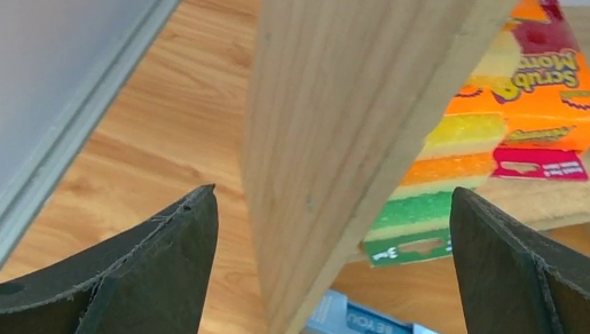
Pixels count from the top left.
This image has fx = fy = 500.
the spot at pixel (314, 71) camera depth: 10 inches.
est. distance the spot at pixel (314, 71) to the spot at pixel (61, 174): 14 inches.
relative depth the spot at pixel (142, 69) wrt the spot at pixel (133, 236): 19 inches.
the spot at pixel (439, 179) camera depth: 10 inches.
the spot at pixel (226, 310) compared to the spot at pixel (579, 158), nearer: The spot at pixel (579, 158).
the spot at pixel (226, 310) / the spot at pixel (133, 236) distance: 14 inches.
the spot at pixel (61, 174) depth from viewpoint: 20 inches.
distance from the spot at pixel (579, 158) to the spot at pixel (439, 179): 5 inches.
